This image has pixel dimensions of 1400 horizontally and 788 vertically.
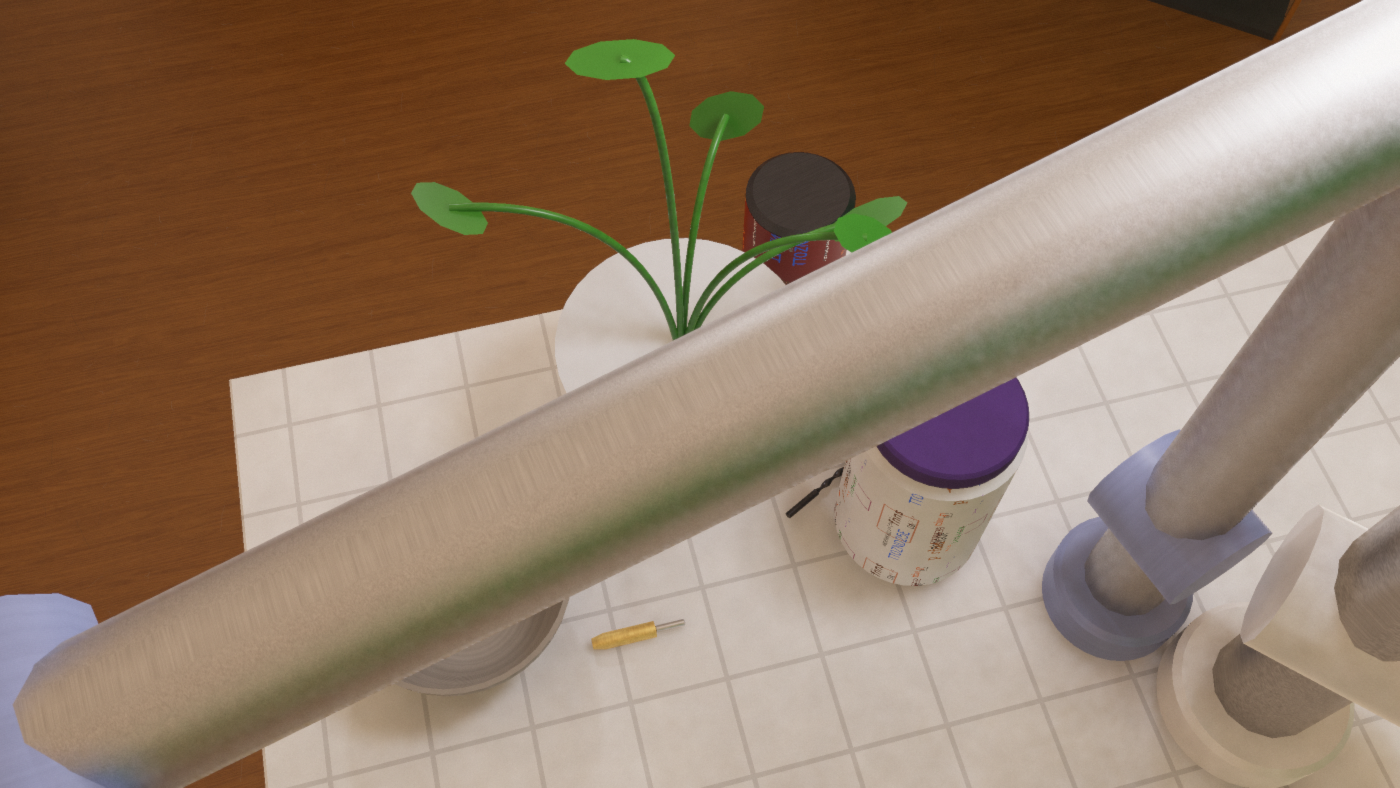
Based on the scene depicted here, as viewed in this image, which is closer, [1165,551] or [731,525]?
[1165,551]

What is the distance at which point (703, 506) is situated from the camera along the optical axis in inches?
12.03

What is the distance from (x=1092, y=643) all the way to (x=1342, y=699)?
139mm

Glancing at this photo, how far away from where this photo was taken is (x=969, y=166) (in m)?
2.012

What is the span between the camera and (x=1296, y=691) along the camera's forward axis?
0.621m

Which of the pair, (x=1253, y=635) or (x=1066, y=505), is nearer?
(x=1253, y=635)

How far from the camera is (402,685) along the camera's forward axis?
26.47 inches

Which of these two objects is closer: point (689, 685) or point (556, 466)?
point (556, 466)

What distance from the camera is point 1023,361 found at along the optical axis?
0.310m

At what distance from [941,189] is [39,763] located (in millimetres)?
1823

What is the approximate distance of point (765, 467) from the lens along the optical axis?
303mm

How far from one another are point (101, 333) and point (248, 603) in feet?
5.699

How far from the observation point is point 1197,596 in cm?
75.4

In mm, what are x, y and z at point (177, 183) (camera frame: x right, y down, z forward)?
(-828, -334, 1984)

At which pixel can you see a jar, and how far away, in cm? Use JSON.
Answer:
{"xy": [932, 488], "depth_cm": 63.9}

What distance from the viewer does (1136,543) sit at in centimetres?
63.4

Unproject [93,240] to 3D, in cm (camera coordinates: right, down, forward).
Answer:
(-93.5, -23.7, 193.0)

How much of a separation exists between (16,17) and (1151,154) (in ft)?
7.642
